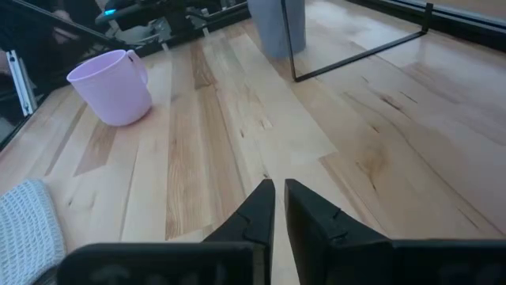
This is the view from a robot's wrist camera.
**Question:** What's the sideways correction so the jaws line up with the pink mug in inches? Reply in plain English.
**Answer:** 8.2 inches left, approximately.

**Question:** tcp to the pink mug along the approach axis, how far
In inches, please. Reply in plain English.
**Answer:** The pink mug is 10.0 inches ahead.

